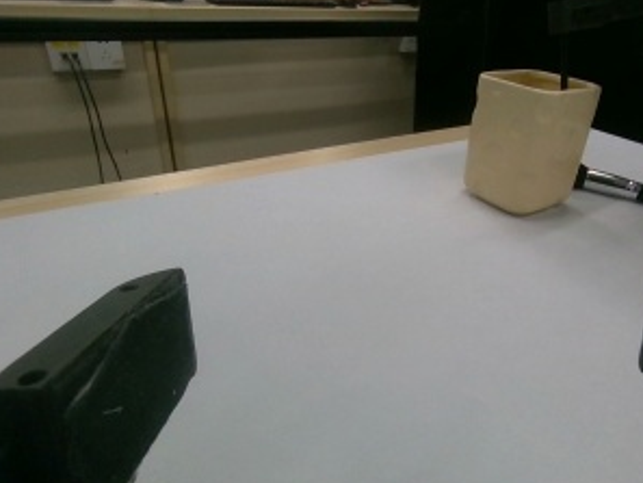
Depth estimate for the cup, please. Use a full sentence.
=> From the viewpoint of this photo, the cup is 14.4 in away.
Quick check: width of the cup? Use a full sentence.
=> Width-wise, the cup comes in at 3.7 in.
